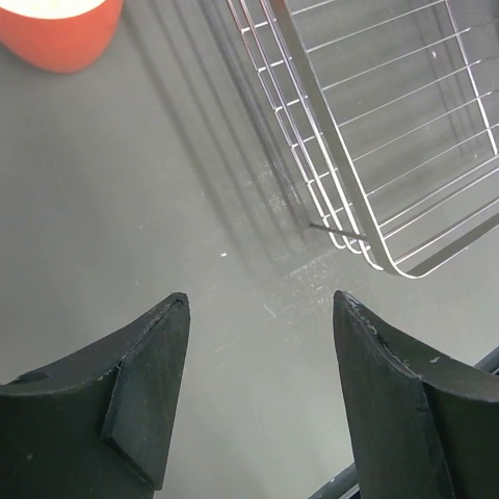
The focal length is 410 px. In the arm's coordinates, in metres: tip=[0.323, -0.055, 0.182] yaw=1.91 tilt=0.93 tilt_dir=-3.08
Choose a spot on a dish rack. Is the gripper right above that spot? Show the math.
Dish rack: at (419, 111)
Spot straight below the gripper: (187, 277)
Gap right in the picture ≈ 0.217 m
Gap up in the picture ≈ 0.148 m
Picture right, in the arm's axes = (cos(yaw), sin(yaw)) = (cos(1.91), sin(1.91)) = (-0.333, 0.943)
Picture up, in the arm's axes = (-sin(yaw), cos(yaw)) = (-0.943, -0.333)
Move = gap right * picture right + gap up * picture up = 0.217 * (-0.333, 0.943) + 0.148 * (-0.943, -0.333) = (-0.212, 0.155) m
Goal = tip + move = (0.323, -0.055) + (-0.212, 0.155) = (0.111, 0.100) m
Distance to move = sqrt((-0.212)^2 + 0.155^2) = 0.263 m
Lined up (within 0.02 m)? 0.263 >= 0.02, so no
